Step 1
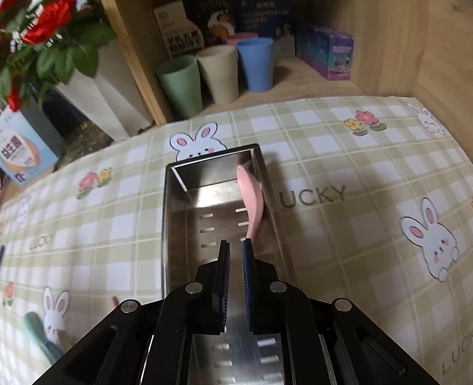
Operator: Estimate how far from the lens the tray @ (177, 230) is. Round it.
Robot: roughly 18 cm
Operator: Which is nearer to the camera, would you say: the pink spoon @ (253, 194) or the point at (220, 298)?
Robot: the point at (220, 298)
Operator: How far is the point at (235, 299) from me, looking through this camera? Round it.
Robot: roughly 16 cm
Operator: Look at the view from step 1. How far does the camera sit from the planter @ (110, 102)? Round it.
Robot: roughly 28 cm
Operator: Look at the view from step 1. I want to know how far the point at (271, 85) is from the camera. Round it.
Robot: roughly 38 cm
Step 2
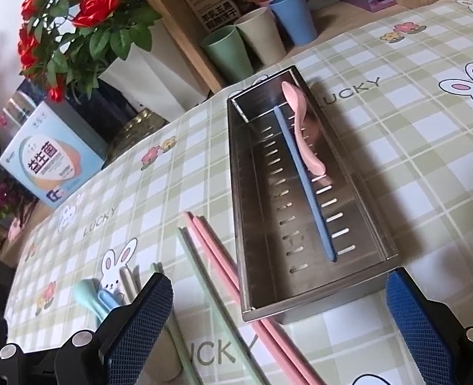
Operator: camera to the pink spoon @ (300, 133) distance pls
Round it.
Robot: roughly 28 cm
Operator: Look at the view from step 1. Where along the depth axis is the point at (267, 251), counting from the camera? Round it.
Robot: roughly 17 cm
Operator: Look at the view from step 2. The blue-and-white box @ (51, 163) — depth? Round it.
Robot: roughly 67 cm
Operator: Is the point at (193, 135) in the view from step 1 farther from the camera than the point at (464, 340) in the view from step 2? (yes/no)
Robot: yes
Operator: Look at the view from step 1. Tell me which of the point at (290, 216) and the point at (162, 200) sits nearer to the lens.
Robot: the point at (290, 216)
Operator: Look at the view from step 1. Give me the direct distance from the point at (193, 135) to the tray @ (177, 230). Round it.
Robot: roughly 16 cm
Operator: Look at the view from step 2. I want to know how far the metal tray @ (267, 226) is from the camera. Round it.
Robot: roughly 25 cm
